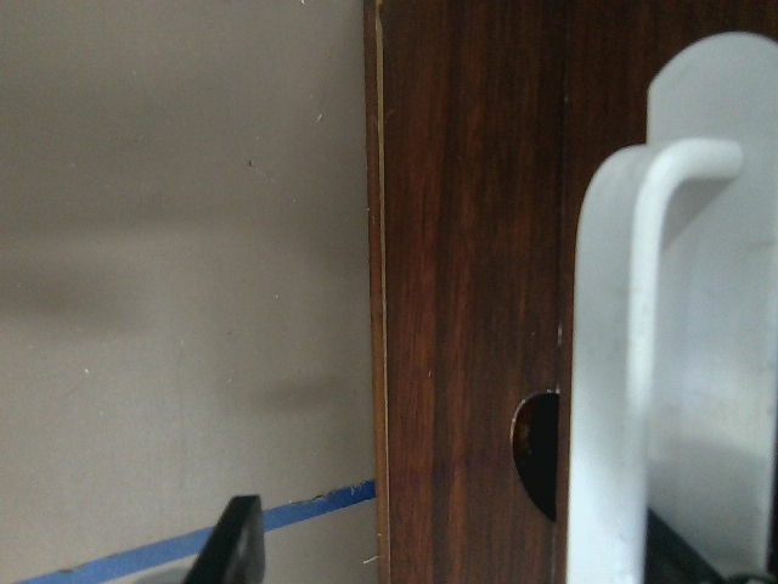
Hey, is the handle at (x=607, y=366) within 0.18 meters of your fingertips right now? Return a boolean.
True
